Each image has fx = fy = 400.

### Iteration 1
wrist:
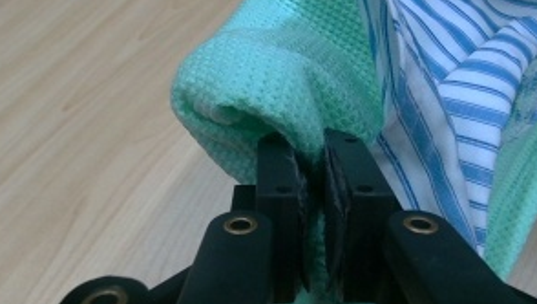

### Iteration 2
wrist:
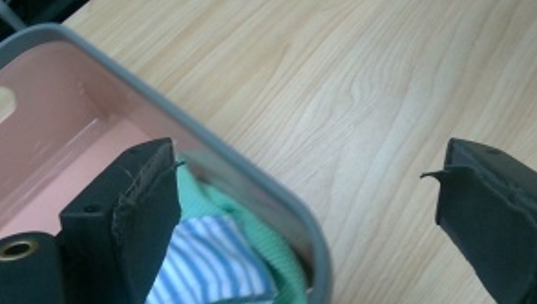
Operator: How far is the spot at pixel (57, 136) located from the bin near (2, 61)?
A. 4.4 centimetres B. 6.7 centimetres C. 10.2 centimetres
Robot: B
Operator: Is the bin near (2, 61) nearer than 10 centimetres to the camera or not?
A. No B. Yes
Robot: A
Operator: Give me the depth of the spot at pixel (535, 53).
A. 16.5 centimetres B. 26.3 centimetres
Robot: B
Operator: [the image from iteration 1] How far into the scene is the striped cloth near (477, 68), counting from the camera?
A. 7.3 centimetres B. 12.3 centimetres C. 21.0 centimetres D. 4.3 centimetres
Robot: B
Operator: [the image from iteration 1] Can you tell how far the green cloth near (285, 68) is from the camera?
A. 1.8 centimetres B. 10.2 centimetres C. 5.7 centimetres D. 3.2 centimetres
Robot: B
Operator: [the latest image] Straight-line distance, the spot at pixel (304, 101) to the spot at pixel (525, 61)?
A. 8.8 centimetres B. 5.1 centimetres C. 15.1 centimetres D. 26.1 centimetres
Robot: C
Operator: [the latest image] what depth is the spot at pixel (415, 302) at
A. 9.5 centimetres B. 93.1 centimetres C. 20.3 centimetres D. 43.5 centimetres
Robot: C
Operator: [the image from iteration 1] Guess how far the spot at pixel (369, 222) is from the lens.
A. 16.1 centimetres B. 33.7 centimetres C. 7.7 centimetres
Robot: C
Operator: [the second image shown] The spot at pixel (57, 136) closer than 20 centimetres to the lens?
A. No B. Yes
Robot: A
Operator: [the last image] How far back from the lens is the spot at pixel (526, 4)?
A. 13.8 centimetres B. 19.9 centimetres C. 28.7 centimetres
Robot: C
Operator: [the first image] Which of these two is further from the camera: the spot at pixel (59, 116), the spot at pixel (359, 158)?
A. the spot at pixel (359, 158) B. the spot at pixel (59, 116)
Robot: B
